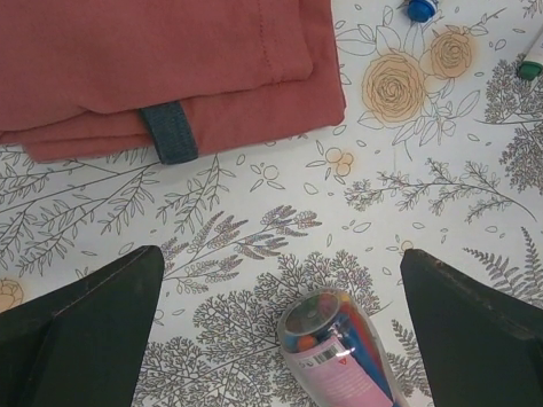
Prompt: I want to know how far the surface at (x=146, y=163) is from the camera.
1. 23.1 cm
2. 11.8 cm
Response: 1.

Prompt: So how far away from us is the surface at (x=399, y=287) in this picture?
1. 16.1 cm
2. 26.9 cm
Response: 2.

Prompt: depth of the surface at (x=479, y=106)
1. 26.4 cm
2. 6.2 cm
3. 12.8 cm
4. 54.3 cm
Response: 1.

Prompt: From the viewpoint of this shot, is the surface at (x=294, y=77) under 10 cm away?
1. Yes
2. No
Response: 2.

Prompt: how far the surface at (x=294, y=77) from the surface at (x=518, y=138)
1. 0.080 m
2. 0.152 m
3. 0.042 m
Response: 2.

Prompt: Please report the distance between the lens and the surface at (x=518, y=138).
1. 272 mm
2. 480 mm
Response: 1.

